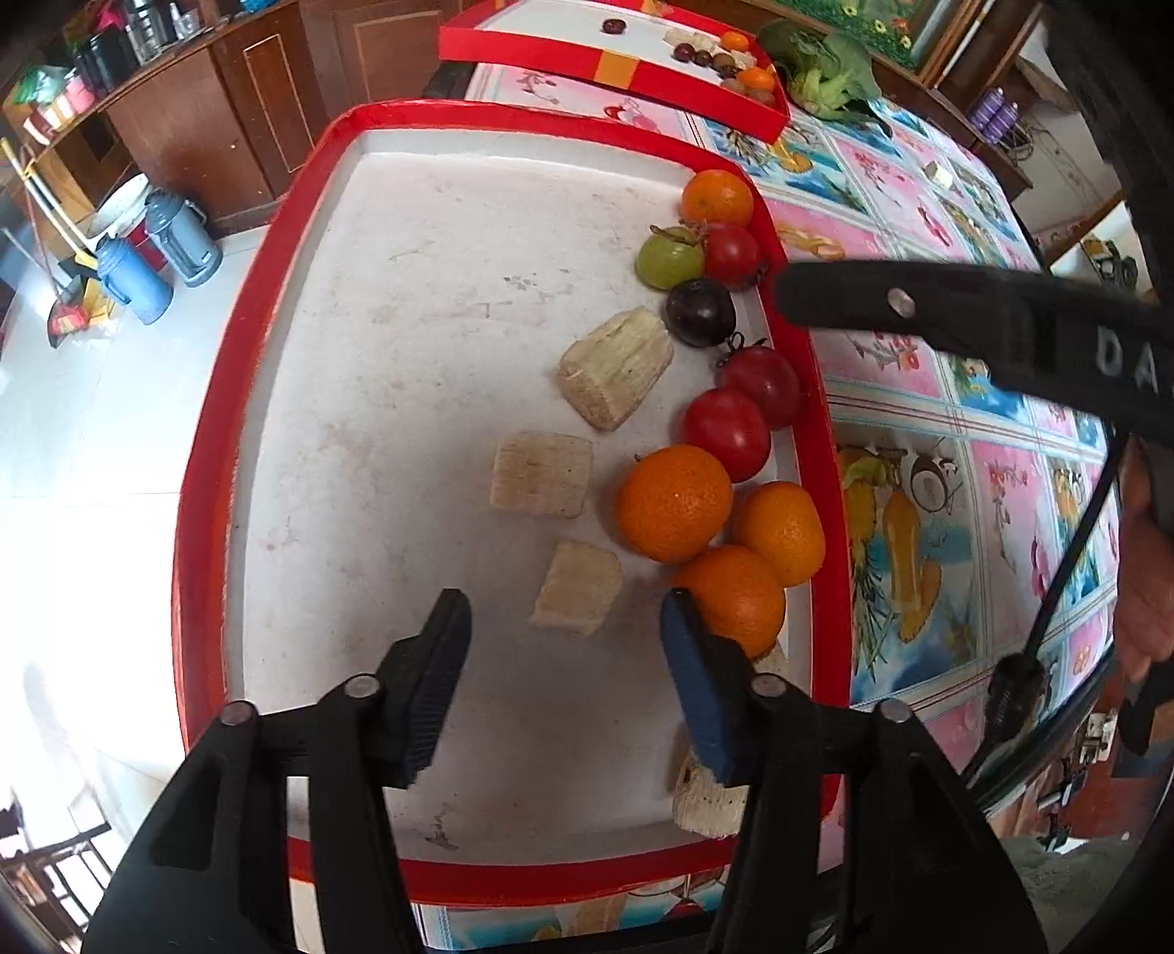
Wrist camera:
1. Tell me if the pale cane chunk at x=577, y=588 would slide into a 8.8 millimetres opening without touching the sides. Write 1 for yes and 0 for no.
0
